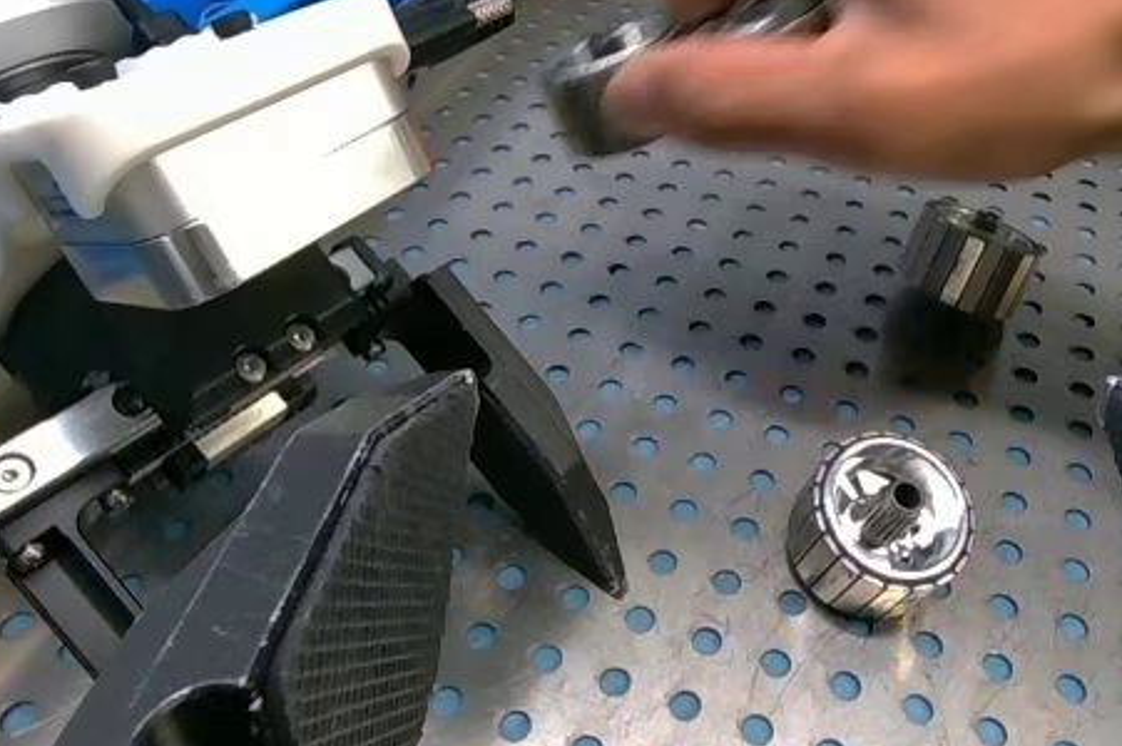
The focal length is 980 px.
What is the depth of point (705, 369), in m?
0.265
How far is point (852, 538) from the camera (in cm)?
20.3
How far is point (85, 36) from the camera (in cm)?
15.4
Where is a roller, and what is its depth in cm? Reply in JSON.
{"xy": [879, 523], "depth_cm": 20.3}
